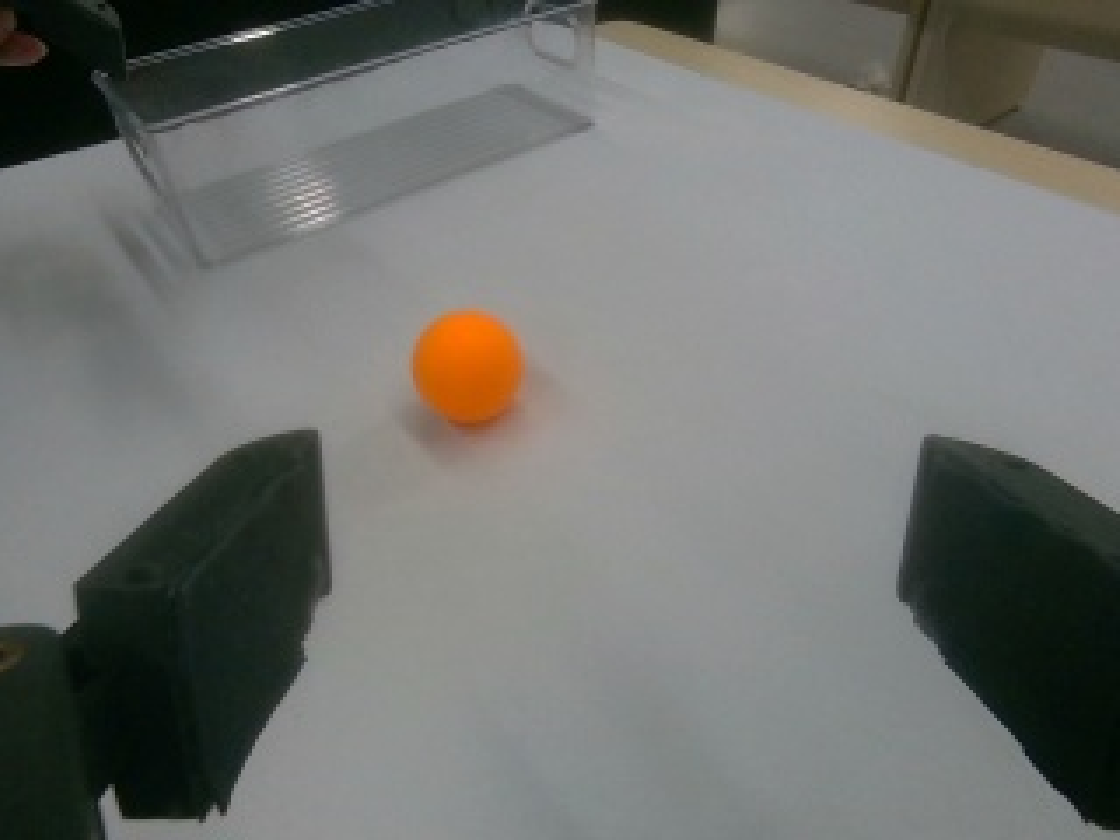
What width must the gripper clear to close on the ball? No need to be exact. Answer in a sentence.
My estimate is 0.04 m.

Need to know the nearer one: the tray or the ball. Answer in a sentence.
It's the ball.

